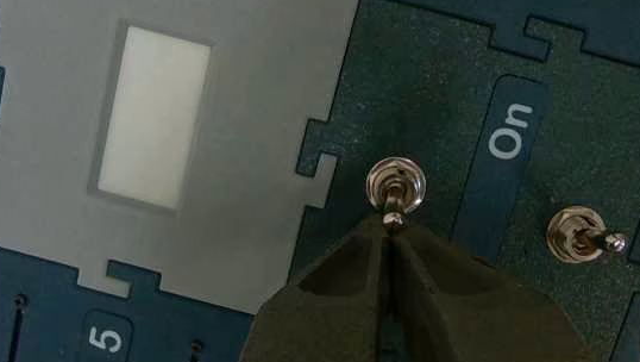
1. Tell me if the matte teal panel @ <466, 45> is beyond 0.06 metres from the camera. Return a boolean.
True
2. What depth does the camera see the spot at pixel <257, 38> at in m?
0.143 metres
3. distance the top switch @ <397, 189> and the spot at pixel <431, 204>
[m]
0.011 metres
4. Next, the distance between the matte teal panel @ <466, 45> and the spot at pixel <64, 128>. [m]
0.117 metres
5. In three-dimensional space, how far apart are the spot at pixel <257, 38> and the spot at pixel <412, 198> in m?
0.062 metres
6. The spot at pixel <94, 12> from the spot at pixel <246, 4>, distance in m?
0.044 metres
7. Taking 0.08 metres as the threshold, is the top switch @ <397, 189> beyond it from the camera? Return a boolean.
True
